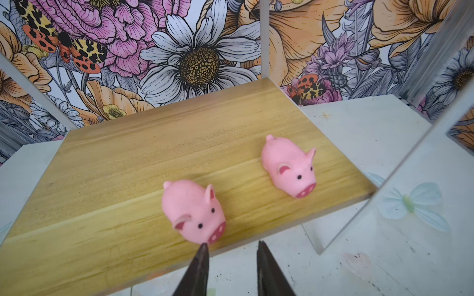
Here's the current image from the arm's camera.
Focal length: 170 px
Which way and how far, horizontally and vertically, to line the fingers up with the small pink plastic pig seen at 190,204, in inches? 1.0 to the left, 0.7 up
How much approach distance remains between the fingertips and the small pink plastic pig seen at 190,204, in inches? 0.7
